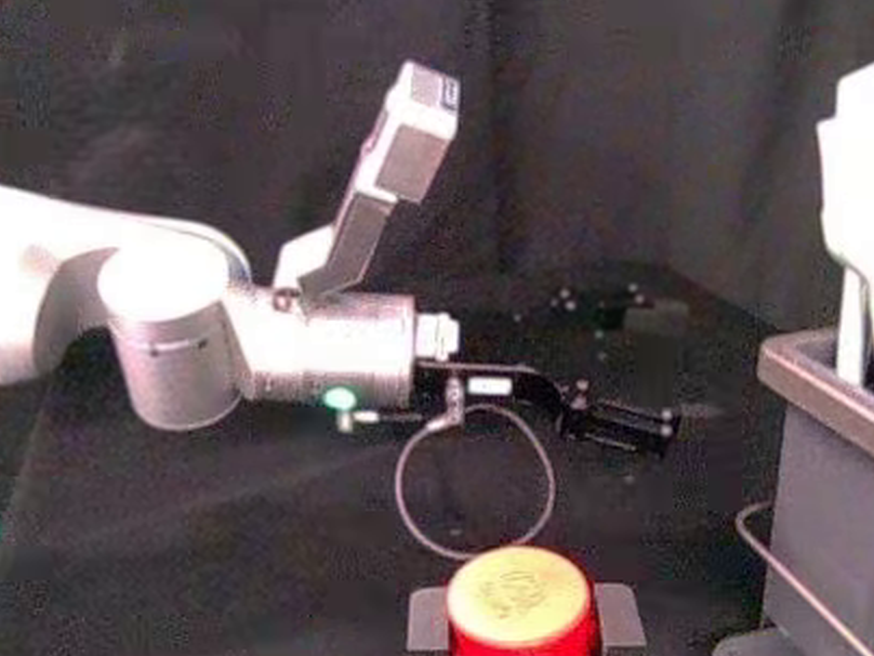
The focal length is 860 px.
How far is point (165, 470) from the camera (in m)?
0.55
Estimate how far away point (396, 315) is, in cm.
41.5
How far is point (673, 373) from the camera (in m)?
0.42
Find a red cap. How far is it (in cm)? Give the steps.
Location: (520, 611)
Edge pixels: (450, 645), (594, 631)
Apparent size = √((594 − 450)² + (645 − 631)²) = 145 px
True size ≈ 2.4 cm
Depth = focal length × true size / apparent size = 860 × 2.4 / 145 = 14.2 cm
